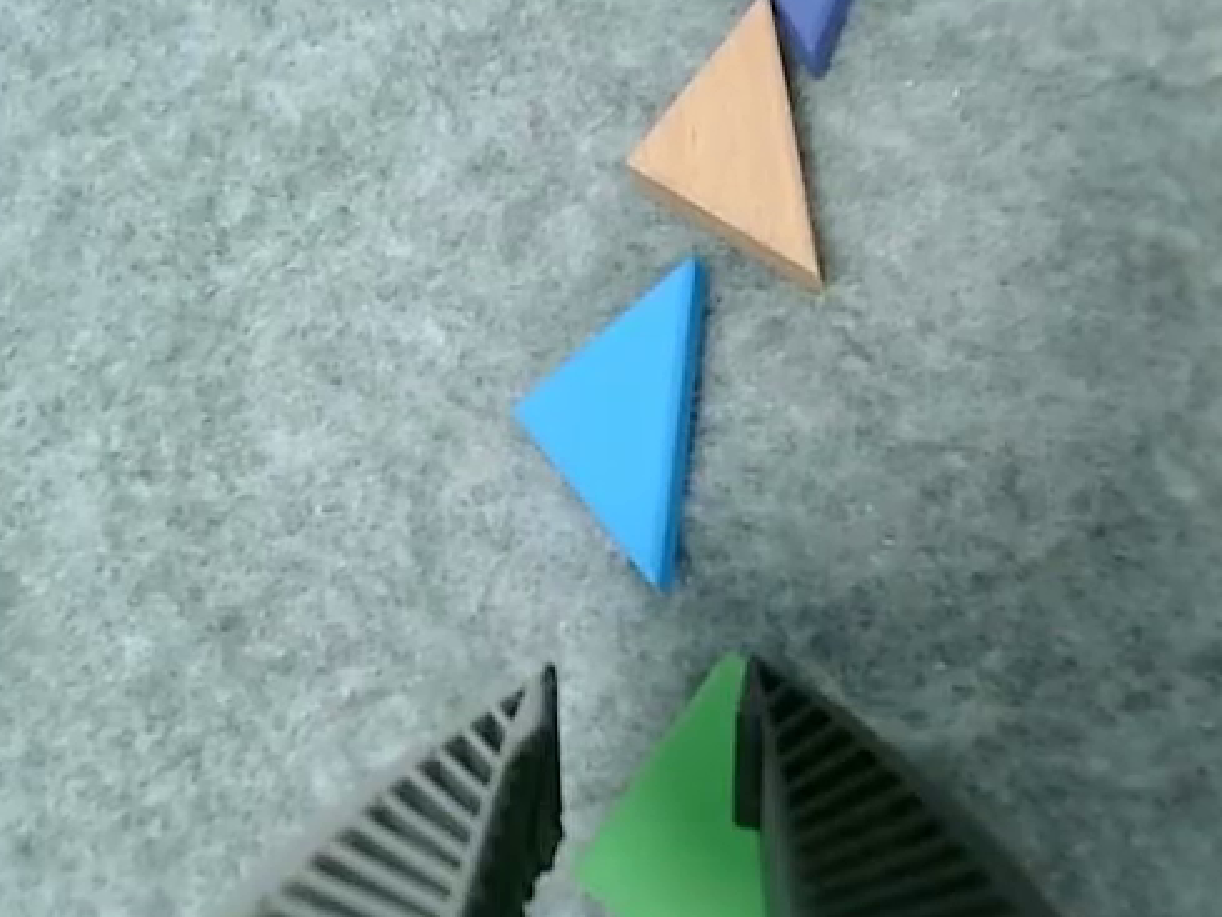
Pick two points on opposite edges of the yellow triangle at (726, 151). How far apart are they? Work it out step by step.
Actual size ≈ 2.2 cm
Opposite edges: (631, 169), (796, 139)
Apparent size = √((796 − 631)² + (169 − 139)²) = 168 px
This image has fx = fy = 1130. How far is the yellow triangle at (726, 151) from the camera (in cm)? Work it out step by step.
Depth = focal length × actual size ÷ apparent size = 1130 × 2.2 ÷ 168 = 14.8 cm
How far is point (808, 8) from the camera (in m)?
0.147
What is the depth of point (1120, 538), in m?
0.127
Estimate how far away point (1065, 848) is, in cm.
12.2
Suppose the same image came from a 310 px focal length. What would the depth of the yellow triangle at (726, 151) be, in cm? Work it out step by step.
Depth = focal length × actual size ÷ apparent size = 310 × 2.2 ÷ 168 = 4.1 cm
